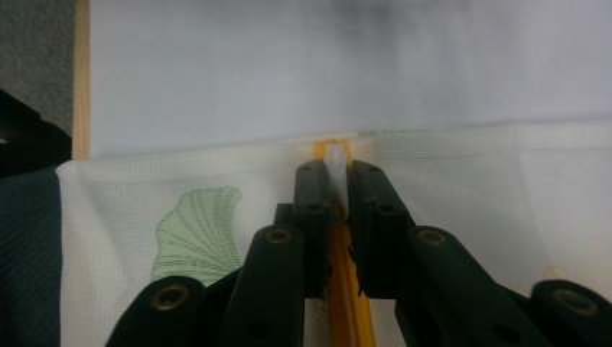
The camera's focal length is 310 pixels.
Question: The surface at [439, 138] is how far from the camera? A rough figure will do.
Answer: 102 mm

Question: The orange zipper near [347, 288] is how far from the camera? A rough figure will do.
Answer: 91 mm

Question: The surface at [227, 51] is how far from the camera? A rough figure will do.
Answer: 125 mm

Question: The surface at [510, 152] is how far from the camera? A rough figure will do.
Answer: 100 mm

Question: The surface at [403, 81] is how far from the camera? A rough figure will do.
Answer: 126 mm

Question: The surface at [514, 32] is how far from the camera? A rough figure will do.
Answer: 131 mm

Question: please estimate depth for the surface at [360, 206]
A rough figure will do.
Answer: 81 mm

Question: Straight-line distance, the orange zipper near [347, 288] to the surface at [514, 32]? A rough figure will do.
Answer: 127 mm

